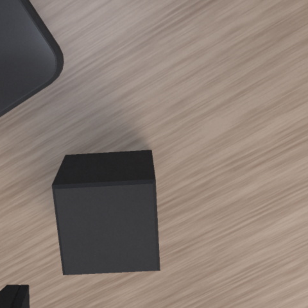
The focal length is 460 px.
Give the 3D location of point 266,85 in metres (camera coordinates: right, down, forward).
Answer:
(0.042, -0.026, 0.175)

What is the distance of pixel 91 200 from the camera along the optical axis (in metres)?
0.150

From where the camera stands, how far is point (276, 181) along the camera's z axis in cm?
18.8

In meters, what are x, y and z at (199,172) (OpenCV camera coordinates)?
(0.018, 0.007, 0.185)

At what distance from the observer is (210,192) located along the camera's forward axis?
18.8 cm

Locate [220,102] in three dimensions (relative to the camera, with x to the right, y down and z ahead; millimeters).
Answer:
(25, -20, 177)

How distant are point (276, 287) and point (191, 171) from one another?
0.218ft

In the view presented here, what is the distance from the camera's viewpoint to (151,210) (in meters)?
0.152

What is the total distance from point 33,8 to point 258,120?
0.094 metres

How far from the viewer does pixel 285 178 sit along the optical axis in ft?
0.615

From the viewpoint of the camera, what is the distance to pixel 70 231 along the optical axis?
0.501 feet

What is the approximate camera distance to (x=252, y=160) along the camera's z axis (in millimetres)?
185

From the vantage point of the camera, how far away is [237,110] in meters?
0.178

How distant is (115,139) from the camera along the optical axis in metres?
0.179
